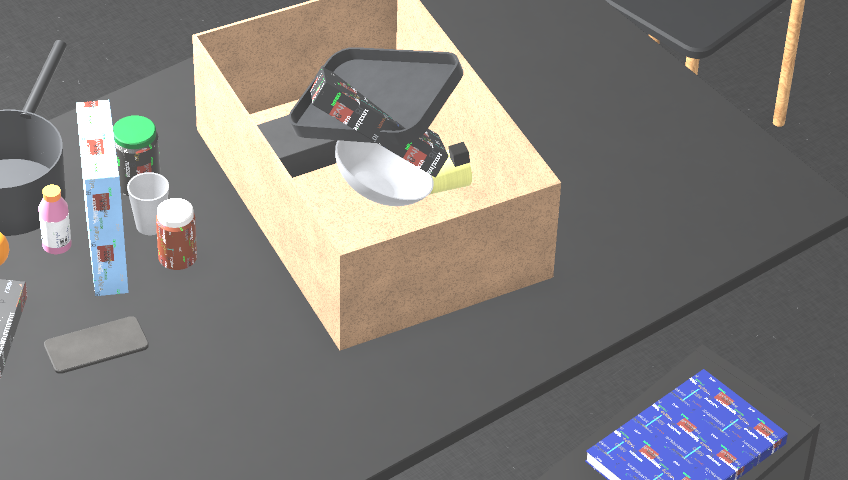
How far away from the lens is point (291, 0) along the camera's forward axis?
246.43 inches

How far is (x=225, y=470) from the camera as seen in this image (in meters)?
4.058

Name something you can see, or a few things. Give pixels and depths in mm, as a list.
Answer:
- phone [96,344]: 4233 mm
- box [102,197]: 4169 mm

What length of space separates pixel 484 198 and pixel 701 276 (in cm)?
40.8

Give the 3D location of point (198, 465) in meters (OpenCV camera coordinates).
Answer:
(-0.355, 0.355, 4.064)

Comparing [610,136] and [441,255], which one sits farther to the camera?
[610,136]

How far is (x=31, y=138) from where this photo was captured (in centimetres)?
451.4

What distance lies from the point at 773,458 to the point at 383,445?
2.147 feet

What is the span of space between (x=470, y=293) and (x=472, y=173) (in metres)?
0.325

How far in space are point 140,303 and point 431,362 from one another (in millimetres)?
501

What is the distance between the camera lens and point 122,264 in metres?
4.282

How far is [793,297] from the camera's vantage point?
5.579 metres

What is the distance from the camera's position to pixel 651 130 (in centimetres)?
465.7

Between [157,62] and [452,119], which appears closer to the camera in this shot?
[452,119]

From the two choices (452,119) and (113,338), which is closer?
(113,338)

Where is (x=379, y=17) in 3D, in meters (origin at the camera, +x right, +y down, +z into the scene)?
(-0.080, -0.400, 4.647)

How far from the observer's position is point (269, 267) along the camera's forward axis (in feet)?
14.379

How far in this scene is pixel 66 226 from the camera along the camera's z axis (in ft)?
14.314
